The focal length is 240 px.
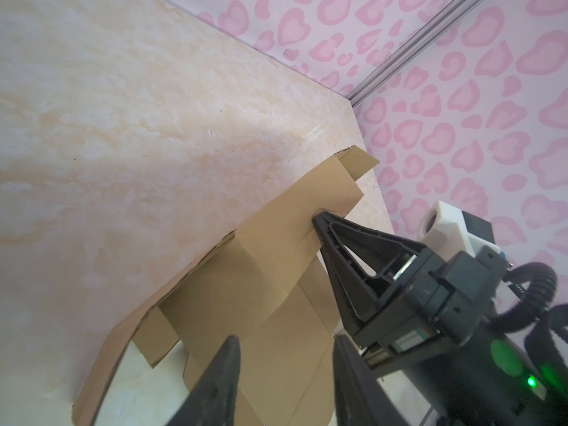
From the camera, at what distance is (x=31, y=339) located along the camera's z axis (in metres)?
0.177

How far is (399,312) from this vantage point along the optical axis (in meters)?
0.116

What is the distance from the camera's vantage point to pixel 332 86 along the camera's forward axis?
0.678m

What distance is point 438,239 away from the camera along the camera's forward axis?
0.640 feet

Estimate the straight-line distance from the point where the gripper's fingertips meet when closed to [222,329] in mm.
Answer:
58

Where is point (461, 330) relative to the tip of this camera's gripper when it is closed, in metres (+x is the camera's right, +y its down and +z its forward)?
(0.075, -0.005, 0.005)

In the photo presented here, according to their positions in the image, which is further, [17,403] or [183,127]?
[183,127]

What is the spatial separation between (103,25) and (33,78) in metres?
0.117

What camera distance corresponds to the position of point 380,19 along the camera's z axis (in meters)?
0.529

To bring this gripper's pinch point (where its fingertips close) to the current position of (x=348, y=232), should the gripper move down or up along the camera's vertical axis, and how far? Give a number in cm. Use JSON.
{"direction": "up", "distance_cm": 3.7}

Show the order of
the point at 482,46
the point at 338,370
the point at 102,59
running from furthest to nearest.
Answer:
the point at 482,46
the point at 102,59
the point at 338,370

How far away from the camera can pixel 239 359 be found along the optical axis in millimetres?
94

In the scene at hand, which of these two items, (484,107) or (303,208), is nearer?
(303,208)

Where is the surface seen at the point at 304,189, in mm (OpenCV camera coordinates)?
(17, -18, 196)

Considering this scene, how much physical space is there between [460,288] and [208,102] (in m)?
0.369

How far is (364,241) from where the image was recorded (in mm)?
178

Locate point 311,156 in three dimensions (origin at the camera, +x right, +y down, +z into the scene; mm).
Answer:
(54, -107, 481)

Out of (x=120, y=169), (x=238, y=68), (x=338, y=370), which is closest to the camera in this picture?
(x=338, y=370)

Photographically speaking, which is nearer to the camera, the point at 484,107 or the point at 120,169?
the point at 120,169

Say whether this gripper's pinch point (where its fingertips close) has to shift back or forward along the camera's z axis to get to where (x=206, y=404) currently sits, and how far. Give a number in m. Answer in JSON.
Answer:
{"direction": "back", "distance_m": 0.032}

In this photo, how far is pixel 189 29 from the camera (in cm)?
38.4

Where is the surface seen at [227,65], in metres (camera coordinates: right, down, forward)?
(-0.099, -0.238, 0.413)

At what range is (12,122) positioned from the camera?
0.692ft

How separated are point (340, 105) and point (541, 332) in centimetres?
62.0

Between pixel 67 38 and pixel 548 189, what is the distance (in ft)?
2.559

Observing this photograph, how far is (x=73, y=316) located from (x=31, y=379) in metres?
0.041

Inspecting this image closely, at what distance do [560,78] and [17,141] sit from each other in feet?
2.610
